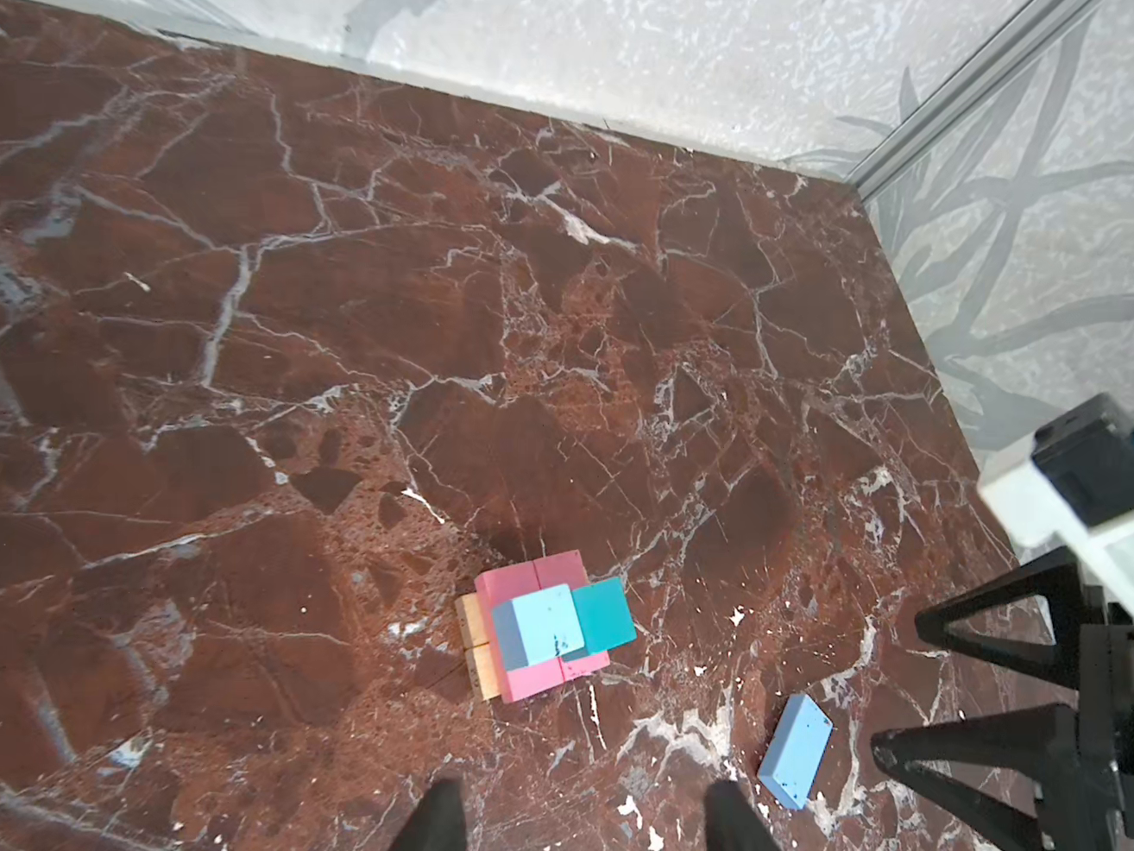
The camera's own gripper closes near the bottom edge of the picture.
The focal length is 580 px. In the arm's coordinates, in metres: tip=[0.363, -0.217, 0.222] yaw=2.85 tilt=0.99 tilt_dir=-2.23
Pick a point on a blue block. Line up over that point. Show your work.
Blue block: pixel (795, 754)
Spot straight below the gripper: (363, 792)
Error right in the image ≈ 0.256 m
Error up in the image ≈ 0.014 m
Image right, in the arm's axes = (cos(yaw), sin(yaw)) = (cos(2.85), sin(2.85)) = (-0.958, 0.287)
Image up, in the arm's axes = (-sin(yaw), cos(yaw)) = (-0.287, -0.958)
Move = error right * image right + error up * image up = 0.256 * (-0.958, 0.287) + 0.014 * (-0.287, -0.958) = (-0.249, 0.060) m
New position = tip + move = (0.363, -0.217) + (-0.249, 0.060) = (0.114, -0.157) m
Distance to move = sqrt((-0.249)^2 + 0.060^2) = 0.256 m
Already lined up (within 0.02 m)? 0.256 >= 0.02, so no
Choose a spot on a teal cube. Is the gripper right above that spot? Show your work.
Teal cube: pixel (605, 610)
Spot straight below the gripper: (363, 792)
Error right in the image ≈ 0.092 m
Error up in the image ≈ 0.073 m
Image right, in the arm's axes = (cos(yaw), sin(yaw)) = (cos(2.85), sin(2.85)) = (-0.958, 0.287)
Image up, in the arm's axes = (-sin(yaw), cos(yaw)) = (-0.287, -0.958)
Move = error right * image right + error up * image up = 0.092 * (-0.958, 0.287) + 0.073 * (-0.287, -0.958) = (-0.109, -0.044) m
New position = tip + move = (0.363, -0.217) + (-0.109, -0.044) = (0.254, -0.261) m
Distance to move = sqrt((-0.109)^2 + (-0.044)^2) = 0.118 m
Lined up (within 0.02 m)? 0.118 >= 0.02, so no
